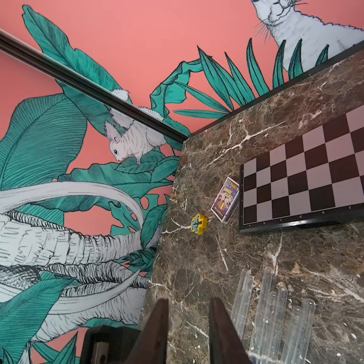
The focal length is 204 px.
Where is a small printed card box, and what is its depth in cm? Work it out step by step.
Position in the image: (226, 200)
Edge pixels: (217, 218), (237, 182)
Apparent size = sqrt((237 - 217)**2 + (218 - 182)**2) = 41 px
True size ~ 9.1 cm
Depth = focal length * true size / apparent size = 204 * 9.1 / 41 = 45.3 cm
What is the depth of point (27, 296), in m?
0.574
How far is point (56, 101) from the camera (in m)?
0.649
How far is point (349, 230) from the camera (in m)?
0.276
